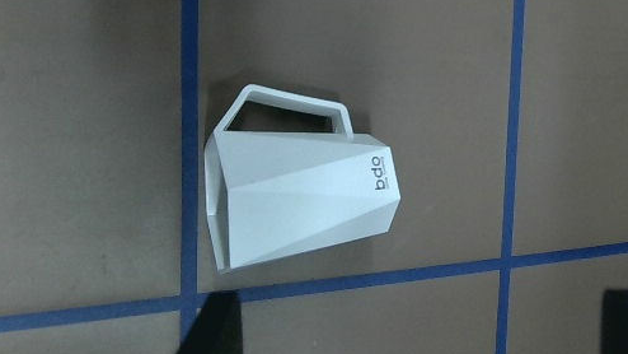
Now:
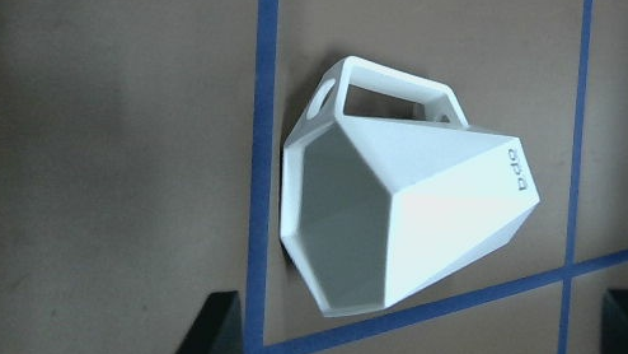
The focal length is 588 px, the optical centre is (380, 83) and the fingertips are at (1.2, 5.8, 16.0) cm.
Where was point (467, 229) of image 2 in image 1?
[310, 218]
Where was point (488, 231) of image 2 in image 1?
[332, 222]
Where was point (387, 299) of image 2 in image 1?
[231, 263]
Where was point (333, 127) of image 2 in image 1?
[213, 140]
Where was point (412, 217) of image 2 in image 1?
[248, 207]
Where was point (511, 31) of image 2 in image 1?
[426, 54]
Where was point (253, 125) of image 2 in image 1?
[182, 135]
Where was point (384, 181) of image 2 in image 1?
[226, 180]
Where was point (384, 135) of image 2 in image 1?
[246, 146]
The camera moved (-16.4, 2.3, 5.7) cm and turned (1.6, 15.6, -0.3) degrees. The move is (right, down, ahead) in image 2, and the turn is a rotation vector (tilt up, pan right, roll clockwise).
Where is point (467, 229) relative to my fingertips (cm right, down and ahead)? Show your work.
Same point in image 1: (310, 218)
Lens distortion: small
Corrected for the turn = (310, 218) rotated by (-1.6, -15.6, 0.3) degrees = (136, 245)
Shift in x = 136 − 467 = -331 px
Pixels from centre = 136 − 380 = -244 px
Depth = (focal length × move right − pixels from centre × move ahead) / shift = (588 × (-16.4) − (-244) × 5.7) / (-331) = (-9643.2 − (-1390.8)) / (-331) = -8252.4 / (-331) = 24.9 cm
Right of the camera = (x − centre x) × depth / focal length = (467 − 380) × 24.9 / 588 = 3.7 cm
Down from the camera = (y − centre y) × depth / focal length = (229 − 83) × 24.9 / 588 = 6.2 cm
Offset = (right, down, depth) − fingertips = (3.7, 6.2, 24.9) − (1.2, 5.8, 16.0) = (2.5, 0.4, 8.9) cm
Would the fingertips close on that exact spot? no
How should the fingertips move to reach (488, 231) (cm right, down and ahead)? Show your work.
Same point in image 1: (332, 222)
Lens distortion: small
Corrected for the turn = (332, 222) rotated by (-1.6, -15.6, 0.3) degrees = (161, 248)
Shift in x = 161 − 488 = -327 px
Pixels from centre = 161 − 380 = -219 px
Depth = (focal length × move right − pixels from centre × move ahead) / shift = (588 × (-16.4) − (-219) × 5.7) / (-327) = (-9643.2 − (-1248.3)) / (-327) = -8394.9 / (-327) = 25.7 cm
Right of the camera = (x − centre x) × depth / focal length = (488 − 380) × 25.7 / 588 = 4.7 cm
Down from the camera = (y − centre y) × depth / focal length = (231 − 83) × 25.7 / 588 = 6.5 cm
Offset = (right, down, depth) − fingertips = (4.7, 6.5, 25.7) − (1.2, 5.8, 16.0) = (3.5, 0.7, 9.7) cm
Would the fingertips close on that exact spot? no
